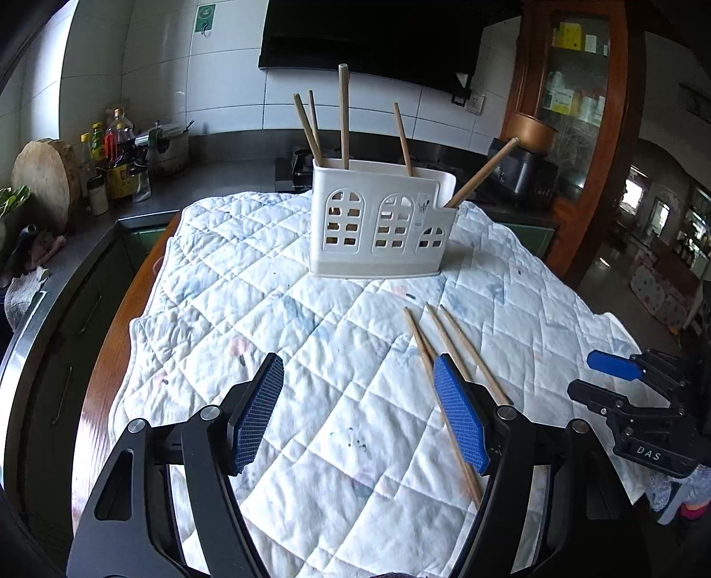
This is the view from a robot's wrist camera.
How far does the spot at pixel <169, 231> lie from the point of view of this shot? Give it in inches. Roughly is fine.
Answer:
Approximately 17 in.
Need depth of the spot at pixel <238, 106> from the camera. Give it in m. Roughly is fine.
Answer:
Roughly 0.83 m from the viewpoint.
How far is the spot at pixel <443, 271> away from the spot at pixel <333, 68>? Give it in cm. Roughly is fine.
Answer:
Around 91 cm, point to point.
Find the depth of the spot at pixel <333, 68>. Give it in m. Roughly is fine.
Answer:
It's about 0.79 m away.
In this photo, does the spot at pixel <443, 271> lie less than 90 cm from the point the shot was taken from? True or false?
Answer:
true
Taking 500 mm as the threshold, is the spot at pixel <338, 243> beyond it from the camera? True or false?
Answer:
false
